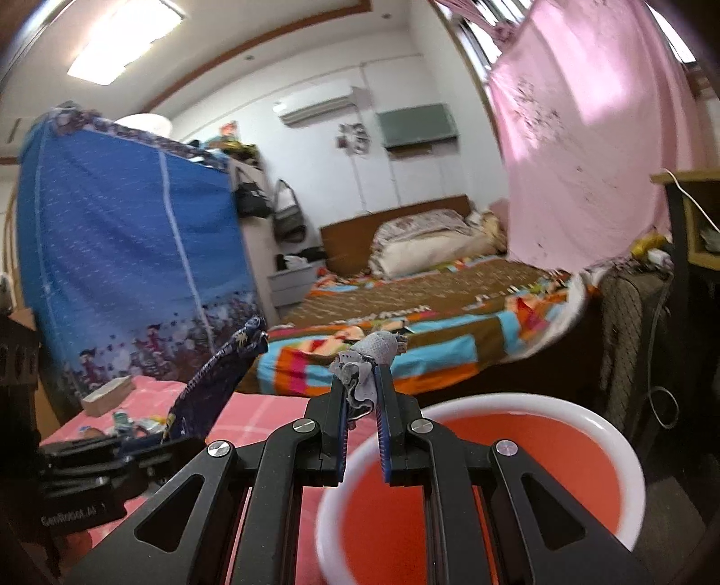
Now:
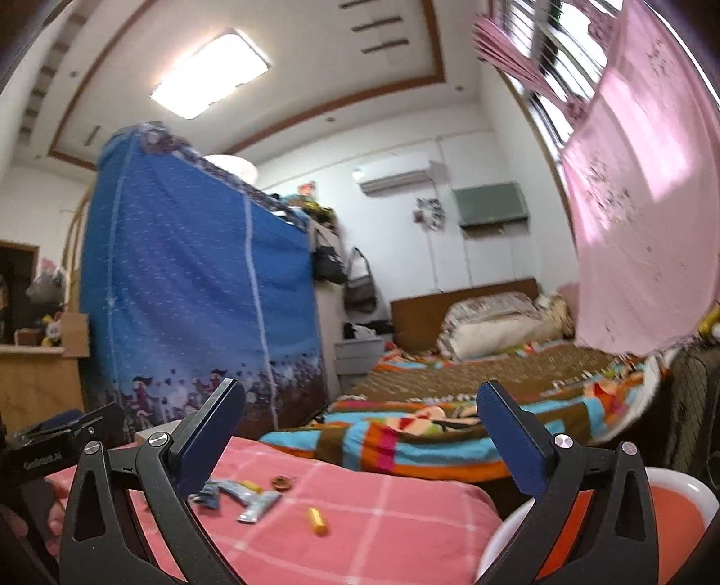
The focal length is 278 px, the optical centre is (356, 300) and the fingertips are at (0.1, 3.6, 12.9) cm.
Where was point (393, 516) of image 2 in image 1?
[259, 432]
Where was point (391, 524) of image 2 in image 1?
[255, 439]
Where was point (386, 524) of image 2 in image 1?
[252, 438]
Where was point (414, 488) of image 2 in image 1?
[292, 405]
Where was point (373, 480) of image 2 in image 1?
[256, 400]
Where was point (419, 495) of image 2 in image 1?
[294, 412]
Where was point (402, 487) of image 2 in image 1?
[281, 405]
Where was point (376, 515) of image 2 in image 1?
[247, 432]
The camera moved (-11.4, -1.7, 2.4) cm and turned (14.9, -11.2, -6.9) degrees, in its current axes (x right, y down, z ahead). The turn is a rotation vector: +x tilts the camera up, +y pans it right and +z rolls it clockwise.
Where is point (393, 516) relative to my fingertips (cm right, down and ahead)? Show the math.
Same point in image 1: (259, 432)
Lens distortion: too large to triangulate
Depth: about 21.7 cm
Right of the camera: about 3.7 cm
Down from the camera: about 21.9 cm
From the fingertips = (right, down, depth) - fingertips = (3.7, 21.9, 21.7) - (0.1, 3.6, 12.9) = (3.6, 18.3, 8.8) cm
Between the fingers? no
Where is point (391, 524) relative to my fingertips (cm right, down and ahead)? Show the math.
Same point in image 1: (255, 439)
Lens distortion: too large to triangulate
Depth: about 20.3 cm
Right of the camera: about 3.4 cm
Down from the camera: about 21.9 cm
From the fingertips = (right, down, depth) - fingertips = (3.4, 21.9, 20.3) - (0.1, 3.6, 12.9) = (3.3, 18.3, 7.4) cm
Between the fingers? no
